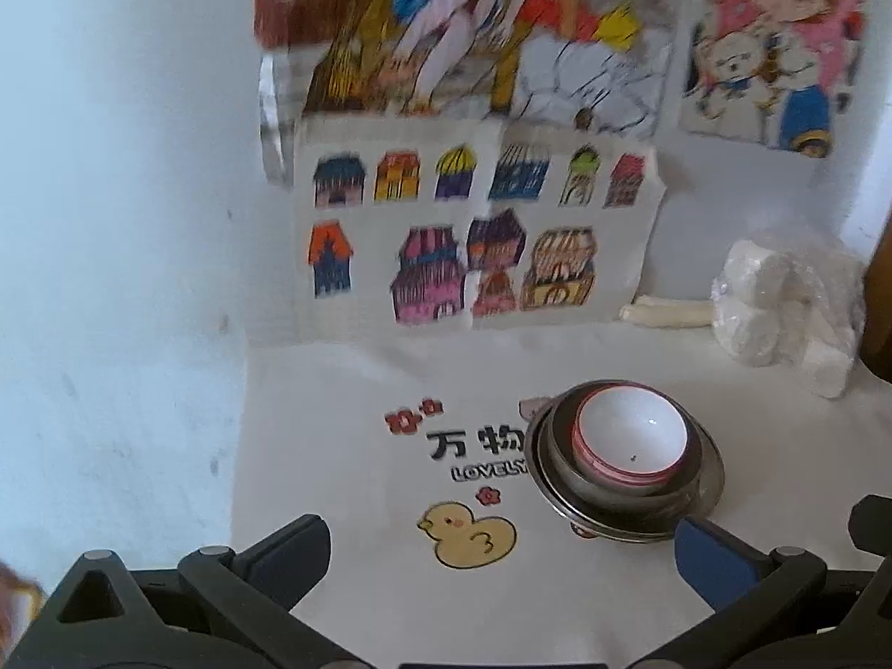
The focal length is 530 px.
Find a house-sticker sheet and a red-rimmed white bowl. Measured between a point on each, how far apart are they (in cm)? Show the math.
House-sticker sheet: pixel (426, 226), depth ≈ 49.2 cm
Red-rimmed white bowl: pixel (629, 433), depth ≈ 41.2 cm
Difference across the image ≈ 25.8 cm
Depth difference = 49.2 − 41.2 = 8.0 cm
Straight-line distance = √(difference across the image² + depth difference²) = √(25.8² + 8.0²) = 27.0 cm
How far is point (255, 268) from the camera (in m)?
0.464
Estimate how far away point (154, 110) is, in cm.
32.7
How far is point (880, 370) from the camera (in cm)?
64.9
